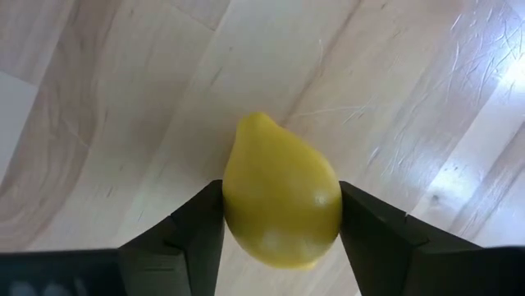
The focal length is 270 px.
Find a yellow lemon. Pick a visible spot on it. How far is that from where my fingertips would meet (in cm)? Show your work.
Where the fingertips would meet: at (286, 193), depth: about 10.9 cm
Yellow lemon: at (281, 189), depth: about 8.3 cm
Forward = object depth - fingertip depth = 8.3 - 10.9 = -2.6 cm
Right of the fingertips: about -0.4 cm
Down from the fingertips: about -0.5 cm
Total distance = sqrt(forward^2 + right^2 + down^2) = sqrt((-2.6)^2 + (-0.4)^2 + (-0.5)^2) = 2.7 cm
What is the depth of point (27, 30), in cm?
9.2
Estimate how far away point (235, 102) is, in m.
0.114
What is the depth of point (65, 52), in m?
0.096
